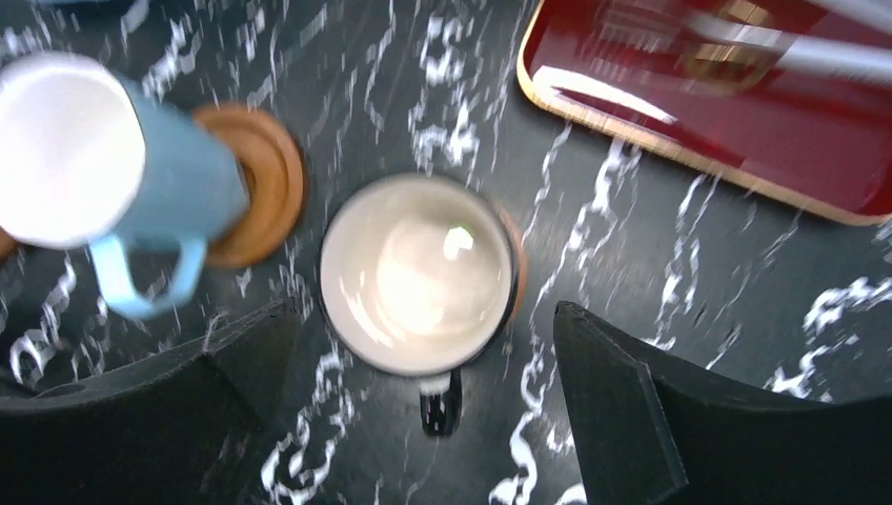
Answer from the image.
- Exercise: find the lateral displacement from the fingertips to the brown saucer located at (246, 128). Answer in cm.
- 12.6 cm left.
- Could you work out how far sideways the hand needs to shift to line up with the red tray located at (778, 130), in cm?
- 21.6 cm right.
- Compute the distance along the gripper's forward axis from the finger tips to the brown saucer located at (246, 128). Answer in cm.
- 18.4 cm.
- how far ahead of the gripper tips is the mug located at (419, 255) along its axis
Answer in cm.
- 6.2 cm.
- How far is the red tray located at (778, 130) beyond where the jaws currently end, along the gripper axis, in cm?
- 15.4 cm.
